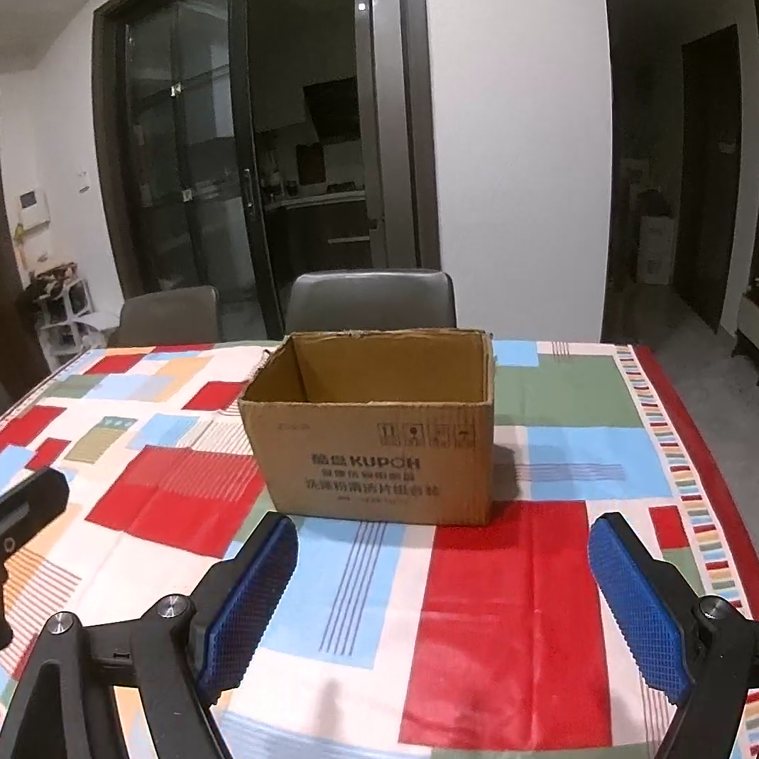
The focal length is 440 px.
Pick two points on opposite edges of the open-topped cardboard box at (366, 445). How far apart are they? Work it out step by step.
Physical size ≈ 21.0 cm
Edges: (365, 520), (368, 327)
Apparent size = √((368 − 365)² + (520 − 327)²) = 193 px
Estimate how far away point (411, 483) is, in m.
0.401
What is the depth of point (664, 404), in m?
0.595
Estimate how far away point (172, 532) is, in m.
0.423
